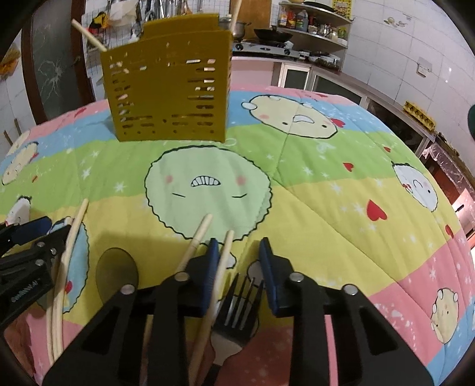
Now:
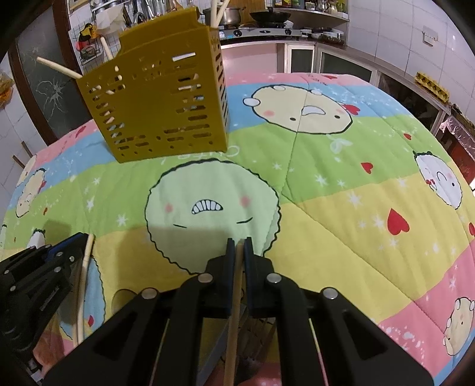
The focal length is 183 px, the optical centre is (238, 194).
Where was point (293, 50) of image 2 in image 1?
[289, 70]
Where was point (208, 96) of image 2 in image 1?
[218, 89]
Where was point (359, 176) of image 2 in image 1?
[341, 172]
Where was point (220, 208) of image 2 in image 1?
[218, 183]
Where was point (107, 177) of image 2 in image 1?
[106, 151]
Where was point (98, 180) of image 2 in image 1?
[97, 153]
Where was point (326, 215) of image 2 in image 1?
[312, 198]
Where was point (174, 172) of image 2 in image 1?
[175, 151]
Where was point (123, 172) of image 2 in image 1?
[124, 149]
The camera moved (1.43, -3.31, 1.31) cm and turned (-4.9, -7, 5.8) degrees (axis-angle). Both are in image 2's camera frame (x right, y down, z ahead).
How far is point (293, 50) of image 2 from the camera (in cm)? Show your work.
In image 1: (289, 70)
Lens distortion: too large to triangulate
Estimated depth ~ 96.4 cm
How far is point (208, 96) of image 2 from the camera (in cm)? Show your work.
In image 1: (218, 89)
Lens distortion: too large to triangulate
Estimated depth ~ 14.5 cm
